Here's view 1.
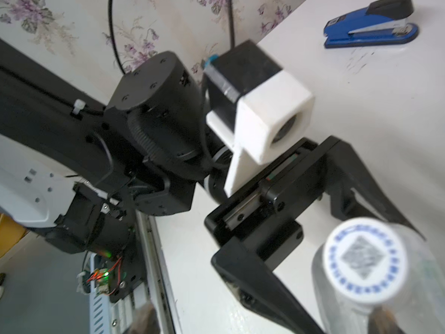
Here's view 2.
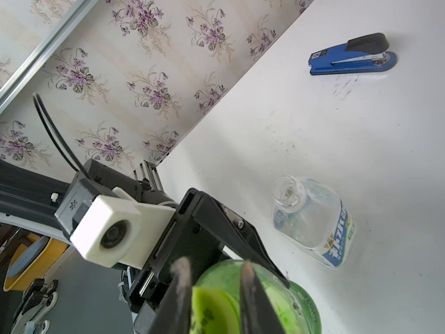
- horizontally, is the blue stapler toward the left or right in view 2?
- right
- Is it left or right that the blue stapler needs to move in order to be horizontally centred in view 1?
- left
